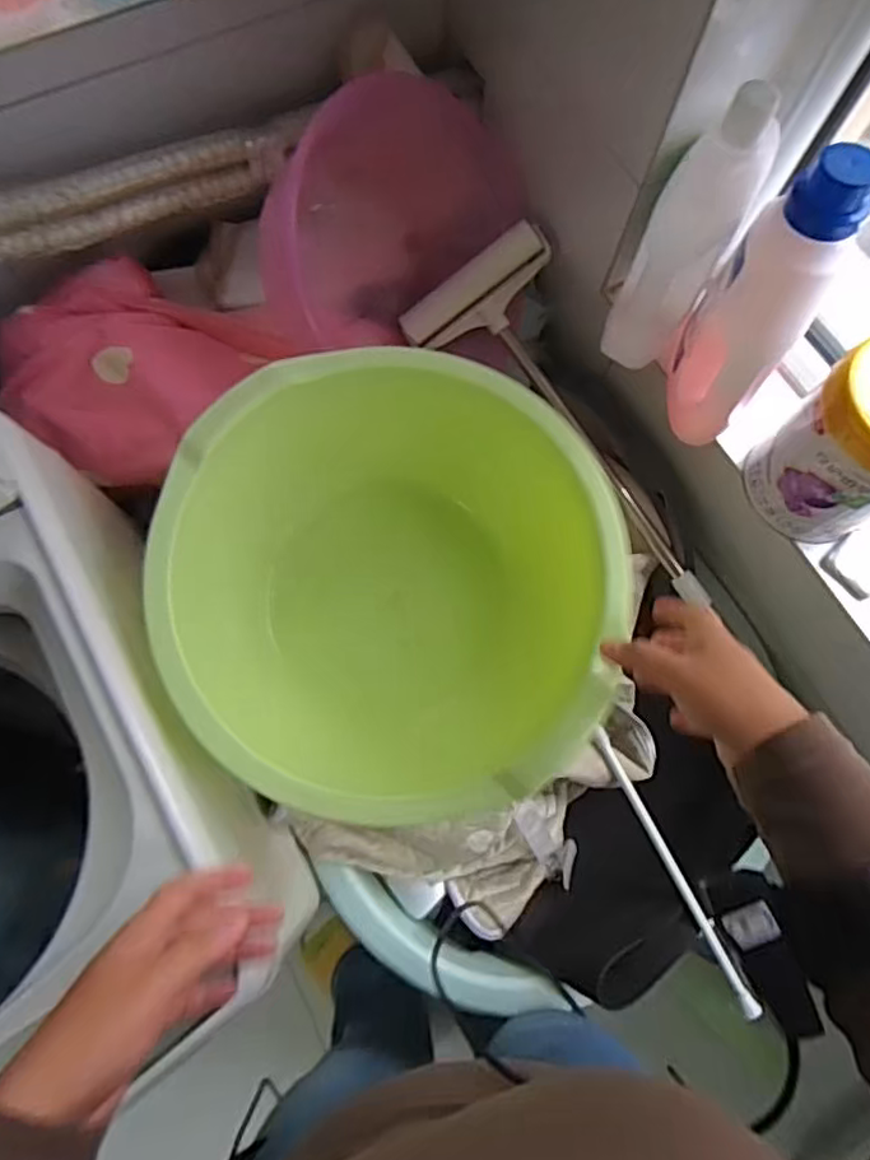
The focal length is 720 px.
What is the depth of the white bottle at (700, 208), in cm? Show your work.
Edge pixels: (775, 89), (611, 361)
True size: about 29.9 cm
Size in the image = sqrt((775 - 611)^2 + (361 - 89)^2) = 318 px
Depth = focal length * true size / size in the image = 720 * 29.9 / 318 = 67.7 cm
